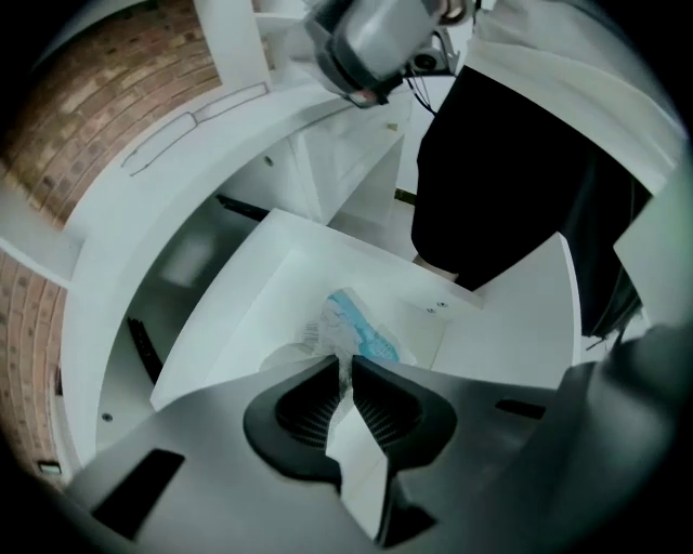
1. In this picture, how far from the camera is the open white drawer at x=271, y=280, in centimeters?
25.2 centimeters.
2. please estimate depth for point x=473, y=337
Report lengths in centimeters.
14.3 centimeters.
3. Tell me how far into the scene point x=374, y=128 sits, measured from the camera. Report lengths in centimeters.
24.0 centimeters.
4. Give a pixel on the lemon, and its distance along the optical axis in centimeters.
No lemon in view, so I can't say.
